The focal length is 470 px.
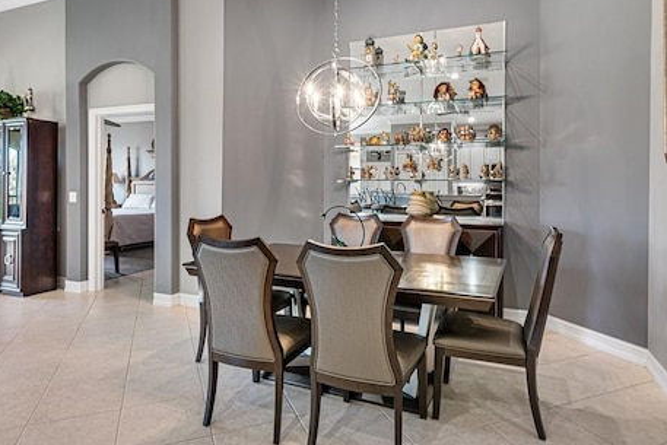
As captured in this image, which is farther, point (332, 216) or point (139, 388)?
point (332, 216)

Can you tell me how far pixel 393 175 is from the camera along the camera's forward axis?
4.73m

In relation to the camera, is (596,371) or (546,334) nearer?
(596,371)

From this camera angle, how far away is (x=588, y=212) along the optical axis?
3.73 meters

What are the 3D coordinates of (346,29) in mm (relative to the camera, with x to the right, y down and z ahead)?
(129, -1983, 4853)

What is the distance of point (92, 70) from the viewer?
512cm

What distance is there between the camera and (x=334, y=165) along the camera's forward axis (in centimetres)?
492

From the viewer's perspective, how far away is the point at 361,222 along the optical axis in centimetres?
394

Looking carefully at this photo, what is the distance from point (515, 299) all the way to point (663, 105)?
80.9 inches

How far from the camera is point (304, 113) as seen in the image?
4876mm

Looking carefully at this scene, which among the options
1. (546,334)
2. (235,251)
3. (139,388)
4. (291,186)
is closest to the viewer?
(235,251)

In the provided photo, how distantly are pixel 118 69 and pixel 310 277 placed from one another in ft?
14.1

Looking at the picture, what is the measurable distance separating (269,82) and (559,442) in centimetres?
387

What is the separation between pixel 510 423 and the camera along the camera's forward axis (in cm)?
248

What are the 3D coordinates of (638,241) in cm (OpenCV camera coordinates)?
(212, 13, 335)

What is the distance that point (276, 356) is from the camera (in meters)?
2.29

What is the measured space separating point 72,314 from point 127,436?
2597 millimetres

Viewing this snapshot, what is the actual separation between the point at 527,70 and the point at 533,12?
50cm

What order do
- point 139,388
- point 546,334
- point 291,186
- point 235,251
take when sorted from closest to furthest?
point 235,251, point 139,388, point 546,334, point 291,186

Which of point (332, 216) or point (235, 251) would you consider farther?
point (332, 216)

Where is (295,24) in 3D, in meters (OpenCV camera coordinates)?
(-0.39, -2.03, 4.79)

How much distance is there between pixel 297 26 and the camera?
480cm

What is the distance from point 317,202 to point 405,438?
2972 mm
